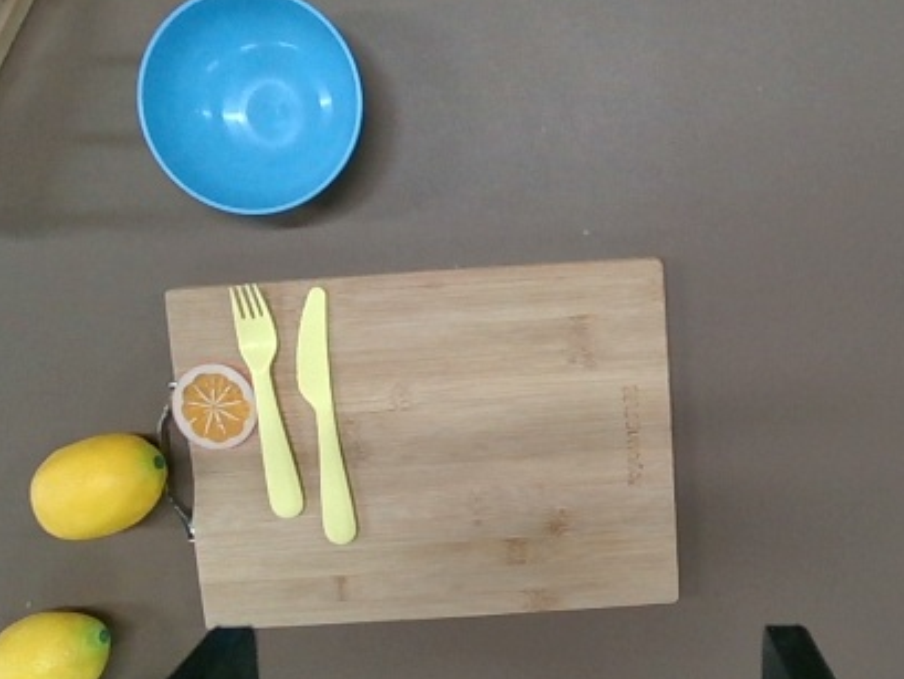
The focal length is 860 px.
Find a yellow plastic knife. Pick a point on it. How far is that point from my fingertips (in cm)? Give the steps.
Where the fingertips would meet: pixel (512, 645), depth ≈ 16.4 cm
Yellow plastic knife: pixel (310, 361), depth ≈ 56.4 cm
Ahead = object depth − fingertip depth = 56.4 − 16.4 = 40.0 cm
Right of the fingertips ≈ -15.8 cm
Down from the fingertips ≈ -3.6 cm
Total distance = √(ahead² + right² + down²) = √(40.0² + (-15.8)² + (-3.6)²) = 43.2 cm
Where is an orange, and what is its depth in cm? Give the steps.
Pixel: (213, 401)
Edge pixels: (173, 406), (255, 406)
Span in the image = 255 − 173 = 82 px
Physical span ≈ 5.5 cm
Distance from the camera = focal length × physical span ÷ span in the image = 860 × 5.5 ÷ 82 = 57.7 cm
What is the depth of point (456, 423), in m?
0.573
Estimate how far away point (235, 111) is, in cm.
54.7
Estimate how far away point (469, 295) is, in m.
0.562
